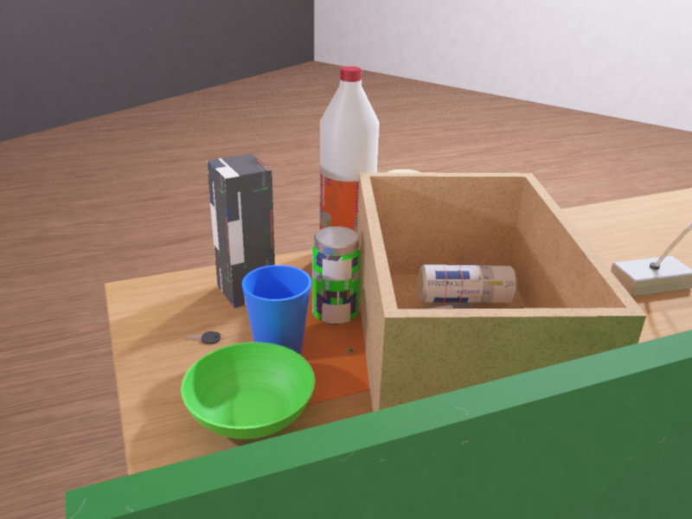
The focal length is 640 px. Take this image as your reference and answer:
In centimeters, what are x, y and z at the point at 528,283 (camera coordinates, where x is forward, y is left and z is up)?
(94.2, -26.7, -3.5)

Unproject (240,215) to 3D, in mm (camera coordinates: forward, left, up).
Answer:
(872, 142, 59)

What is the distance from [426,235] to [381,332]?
37.3 centimetres

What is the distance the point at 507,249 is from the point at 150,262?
61.58 inches

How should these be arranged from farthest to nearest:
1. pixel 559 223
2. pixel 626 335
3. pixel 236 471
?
pixel 559 223 → pixel 626 335 → pixel 236 471

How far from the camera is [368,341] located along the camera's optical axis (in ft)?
2.624

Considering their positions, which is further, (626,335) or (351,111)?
(351,111)

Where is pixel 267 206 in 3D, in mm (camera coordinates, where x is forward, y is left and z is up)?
(886, 108, 73)

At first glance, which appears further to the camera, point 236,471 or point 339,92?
point 339,92

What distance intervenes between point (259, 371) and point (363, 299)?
0.590 ft

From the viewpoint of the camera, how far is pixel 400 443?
29.5 cm

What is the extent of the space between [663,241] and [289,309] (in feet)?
2.455

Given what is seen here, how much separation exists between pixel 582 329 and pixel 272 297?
392 mm

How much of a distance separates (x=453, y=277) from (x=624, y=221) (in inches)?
20.04

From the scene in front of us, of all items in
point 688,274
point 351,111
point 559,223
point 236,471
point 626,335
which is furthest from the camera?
point 688,274

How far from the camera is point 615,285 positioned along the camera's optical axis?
686 millimetres

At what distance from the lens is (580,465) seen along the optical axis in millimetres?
361

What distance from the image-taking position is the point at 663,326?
92.2 cm

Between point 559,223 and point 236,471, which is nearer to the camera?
point 236,471

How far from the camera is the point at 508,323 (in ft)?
2.080

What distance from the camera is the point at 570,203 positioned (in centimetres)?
280.0

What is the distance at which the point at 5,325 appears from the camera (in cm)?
191.4

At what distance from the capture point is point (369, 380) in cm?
78.9
